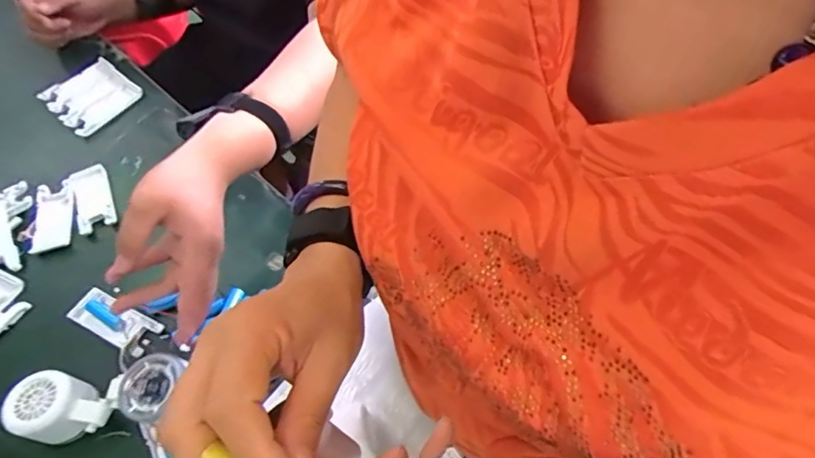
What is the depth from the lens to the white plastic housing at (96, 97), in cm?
72.8
